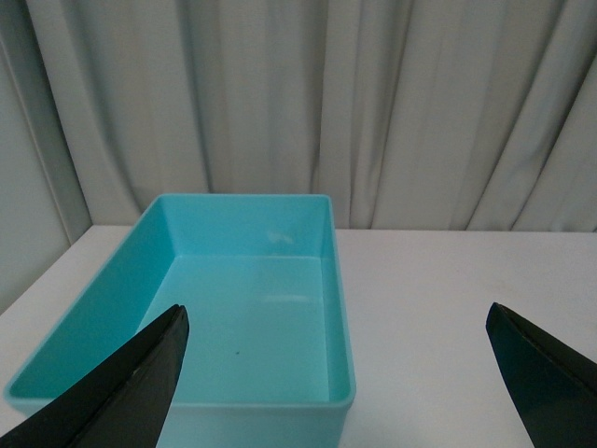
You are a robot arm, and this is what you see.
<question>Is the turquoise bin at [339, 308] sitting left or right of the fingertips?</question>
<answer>right</answer>
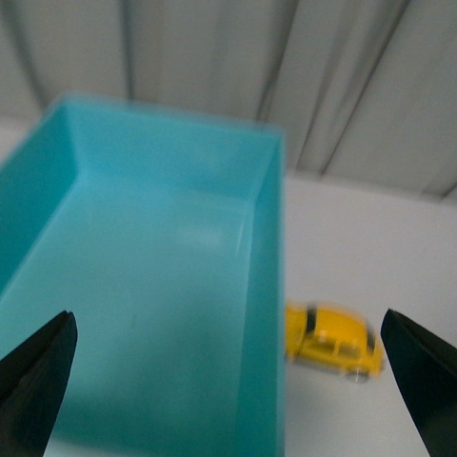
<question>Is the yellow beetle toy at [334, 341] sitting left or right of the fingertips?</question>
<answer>right</answer>
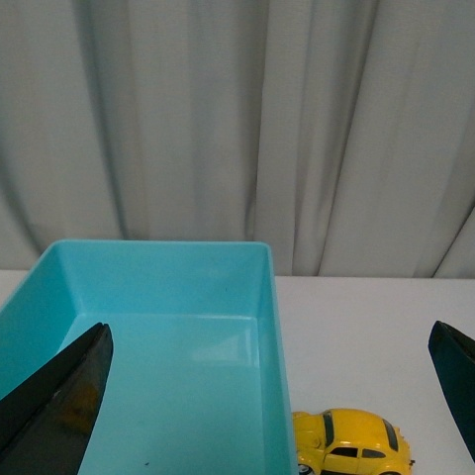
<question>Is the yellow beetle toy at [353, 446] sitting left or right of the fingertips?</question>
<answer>right</answer>
